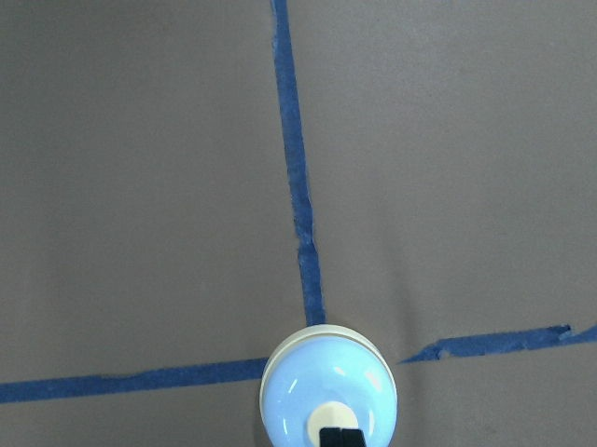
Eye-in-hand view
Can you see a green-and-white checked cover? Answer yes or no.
No.
